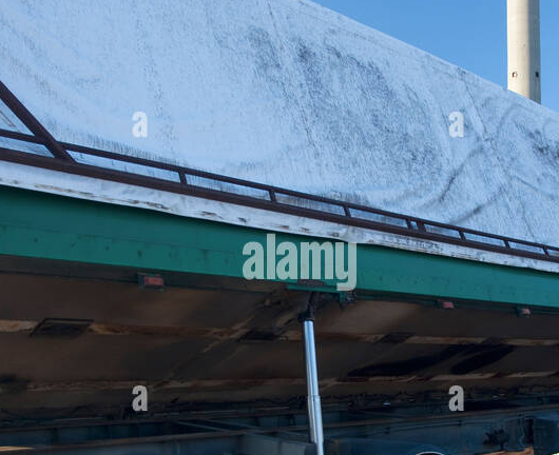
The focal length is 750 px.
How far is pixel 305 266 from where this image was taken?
15.6ft

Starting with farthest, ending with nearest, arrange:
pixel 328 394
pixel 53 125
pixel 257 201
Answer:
1. pixel 328 394
2. pixel 257 201
3. pixel 53 125

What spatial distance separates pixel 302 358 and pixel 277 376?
0.33m

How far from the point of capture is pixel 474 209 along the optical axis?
6226 millimetres

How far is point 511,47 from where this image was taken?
20018 millimetres

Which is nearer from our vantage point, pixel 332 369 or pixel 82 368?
pixel 82 368

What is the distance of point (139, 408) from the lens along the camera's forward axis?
5563 mm

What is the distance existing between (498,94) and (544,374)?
3740 mm

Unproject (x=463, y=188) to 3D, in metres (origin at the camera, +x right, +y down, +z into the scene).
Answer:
(1.52, -0.31, 6.20)

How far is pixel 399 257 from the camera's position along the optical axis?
5417mm

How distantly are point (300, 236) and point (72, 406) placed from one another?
2.08 m

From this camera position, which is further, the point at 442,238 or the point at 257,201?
the point at 442,238

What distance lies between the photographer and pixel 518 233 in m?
6.61

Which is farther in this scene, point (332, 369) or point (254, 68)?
point (332, 369)

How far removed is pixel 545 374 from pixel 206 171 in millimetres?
6257

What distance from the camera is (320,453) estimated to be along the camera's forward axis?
4.80m

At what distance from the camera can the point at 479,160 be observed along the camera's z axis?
651cm

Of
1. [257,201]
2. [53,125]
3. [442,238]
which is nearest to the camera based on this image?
[53,125]

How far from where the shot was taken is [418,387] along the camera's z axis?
7.55 meters

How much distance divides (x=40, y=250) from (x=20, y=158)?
1.45 ft

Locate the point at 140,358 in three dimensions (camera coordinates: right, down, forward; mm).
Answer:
(-937, 898, 5028)

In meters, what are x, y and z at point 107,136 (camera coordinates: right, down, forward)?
(-0.92, -0.47, 4.10)

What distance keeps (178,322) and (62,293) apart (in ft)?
2.89
